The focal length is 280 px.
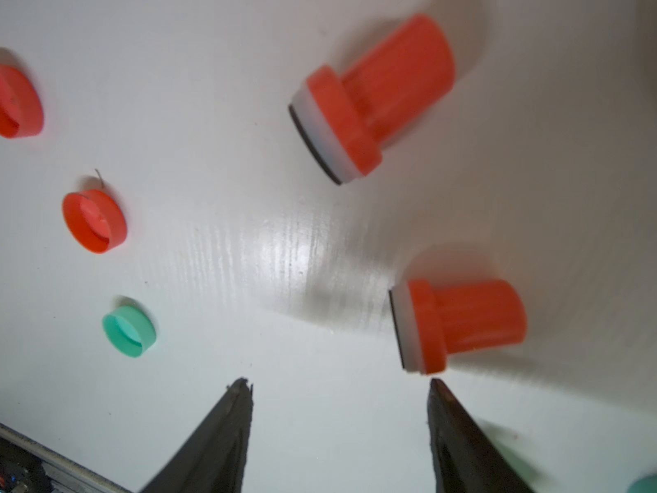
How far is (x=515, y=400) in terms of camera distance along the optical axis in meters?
0.099

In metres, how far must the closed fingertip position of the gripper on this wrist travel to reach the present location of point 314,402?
0.042

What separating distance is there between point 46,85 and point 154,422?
6.96 inches

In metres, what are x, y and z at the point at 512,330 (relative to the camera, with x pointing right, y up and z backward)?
(0.052, -0.022, -0.076)

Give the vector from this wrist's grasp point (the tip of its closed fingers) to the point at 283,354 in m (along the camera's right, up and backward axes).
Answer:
(-0.024, 0.004, -0.029)

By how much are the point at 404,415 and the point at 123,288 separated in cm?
14.4

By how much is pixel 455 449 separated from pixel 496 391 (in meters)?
0.040

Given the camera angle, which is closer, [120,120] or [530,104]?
[530,104]

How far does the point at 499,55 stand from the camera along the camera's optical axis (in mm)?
65

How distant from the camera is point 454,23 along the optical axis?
0.213ft

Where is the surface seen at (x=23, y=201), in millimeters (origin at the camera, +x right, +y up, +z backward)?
(-146, 20, -137)

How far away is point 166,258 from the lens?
4.87 inches

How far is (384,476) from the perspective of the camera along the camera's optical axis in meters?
0.137

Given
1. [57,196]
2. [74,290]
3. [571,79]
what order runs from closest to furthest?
[571,79] < [57,196] < [74,290]

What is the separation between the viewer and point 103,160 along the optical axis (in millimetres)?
113

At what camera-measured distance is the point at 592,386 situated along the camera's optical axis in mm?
89

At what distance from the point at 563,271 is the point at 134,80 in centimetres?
14.9

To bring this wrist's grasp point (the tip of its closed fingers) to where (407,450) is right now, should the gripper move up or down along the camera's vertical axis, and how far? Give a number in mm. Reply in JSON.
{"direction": "down", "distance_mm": 38}

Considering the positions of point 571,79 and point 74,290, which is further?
point 74,290

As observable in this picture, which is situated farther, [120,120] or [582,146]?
[120,120]

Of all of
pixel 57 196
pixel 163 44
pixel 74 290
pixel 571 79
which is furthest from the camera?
pixel 74 290

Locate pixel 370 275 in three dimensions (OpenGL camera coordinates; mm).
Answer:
(15, -10, -98)

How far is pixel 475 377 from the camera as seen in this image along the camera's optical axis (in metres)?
0.101

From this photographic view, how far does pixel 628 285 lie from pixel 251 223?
0.389ft

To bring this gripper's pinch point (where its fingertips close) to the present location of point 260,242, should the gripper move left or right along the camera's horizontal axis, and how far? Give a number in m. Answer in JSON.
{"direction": "left", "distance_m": 0.030}

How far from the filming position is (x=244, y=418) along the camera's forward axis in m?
0.093

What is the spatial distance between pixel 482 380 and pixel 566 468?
0.049m
